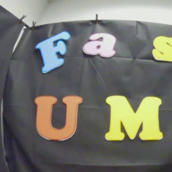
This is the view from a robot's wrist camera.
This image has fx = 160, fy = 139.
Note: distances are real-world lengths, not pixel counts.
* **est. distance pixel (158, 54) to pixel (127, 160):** 84.5 cm
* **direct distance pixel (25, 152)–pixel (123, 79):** 87.4 cm
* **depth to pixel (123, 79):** 98.2 cm
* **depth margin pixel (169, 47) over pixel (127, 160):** 20.1 cm
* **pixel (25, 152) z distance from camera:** 94.5 cm
